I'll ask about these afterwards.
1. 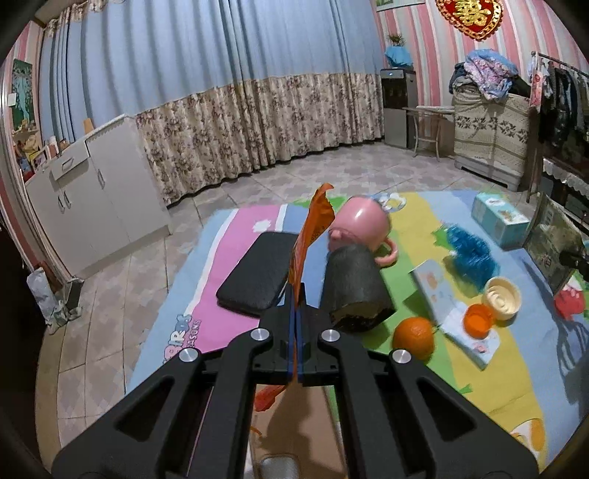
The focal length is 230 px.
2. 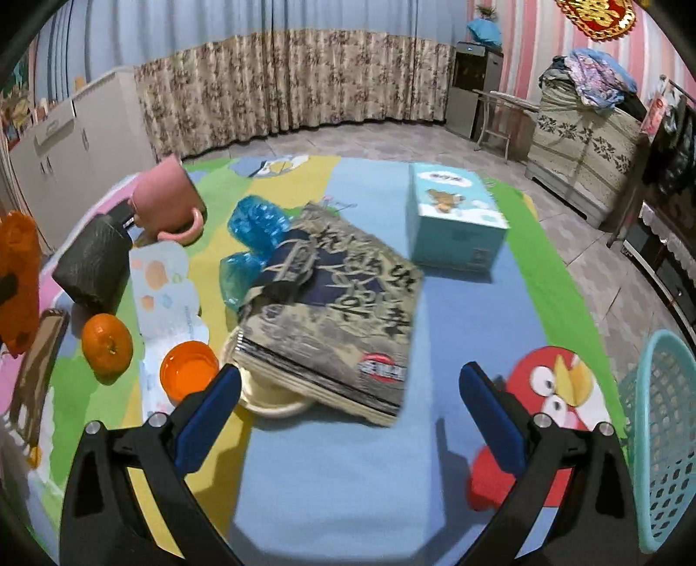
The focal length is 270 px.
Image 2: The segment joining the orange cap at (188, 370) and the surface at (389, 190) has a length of 26.3 cm.
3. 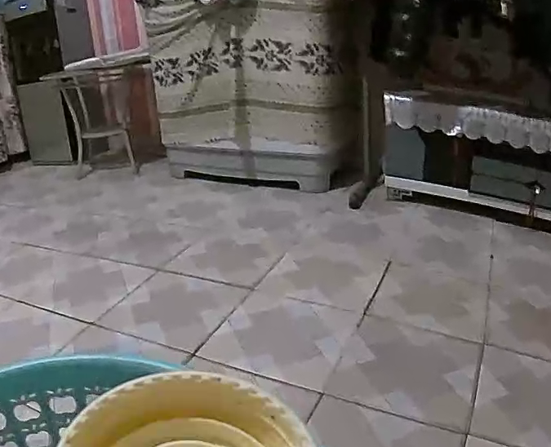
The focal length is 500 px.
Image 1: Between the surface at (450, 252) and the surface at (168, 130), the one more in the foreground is the surface at (450, 252).
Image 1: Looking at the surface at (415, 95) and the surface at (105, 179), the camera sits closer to the surface at (105, 179).
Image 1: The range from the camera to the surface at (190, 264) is 34.8 cm.
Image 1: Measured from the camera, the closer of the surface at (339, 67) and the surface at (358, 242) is the surface at (358, 242).
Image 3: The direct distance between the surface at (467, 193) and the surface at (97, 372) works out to 173.2 cm.
